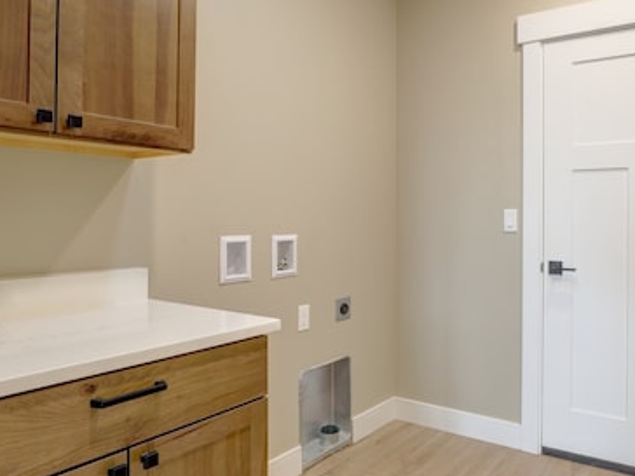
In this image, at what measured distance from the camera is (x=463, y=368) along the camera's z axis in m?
2.71

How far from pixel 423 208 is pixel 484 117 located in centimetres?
61

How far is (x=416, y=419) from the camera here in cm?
289

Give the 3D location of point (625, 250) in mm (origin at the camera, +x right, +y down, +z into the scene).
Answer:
(1410, 60, 2143)

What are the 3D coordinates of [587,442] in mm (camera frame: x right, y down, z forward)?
(1288, 979, 2296)

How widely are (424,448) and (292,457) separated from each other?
0.69m

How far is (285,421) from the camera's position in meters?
2.35

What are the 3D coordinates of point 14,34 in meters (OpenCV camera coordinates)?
(-0.66, -0.46, 1.28)

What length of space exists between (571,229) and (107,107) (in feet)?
6.49

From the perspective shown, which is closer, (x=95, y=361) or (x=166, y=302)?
(x=95, y=361)

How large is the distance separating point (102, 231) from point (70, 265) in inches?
5.5

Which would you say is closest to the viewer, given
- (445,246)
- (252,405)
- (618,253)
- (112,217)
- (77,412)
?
(77,412)

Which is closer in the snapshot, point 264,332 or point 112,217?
point 264,332

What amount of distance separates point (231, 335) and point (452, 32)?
83.3 inches

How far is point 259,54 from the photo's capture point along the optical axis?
2.21m

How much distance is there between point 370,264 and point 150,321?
1.48 meters

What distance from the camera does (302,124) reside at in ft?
7.94

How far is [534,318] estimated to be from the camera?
7.96ft

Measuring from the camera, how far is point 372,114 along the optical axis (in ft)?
9.22

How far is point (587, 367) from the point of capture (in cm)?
229

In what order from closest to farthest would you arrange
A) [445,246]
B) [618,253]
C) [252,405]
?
[252,405]
[618,253]
[445,246]

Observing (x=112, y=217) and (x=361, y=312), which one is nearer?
(x=112, y=217)

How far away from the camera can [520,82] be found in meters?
2.43
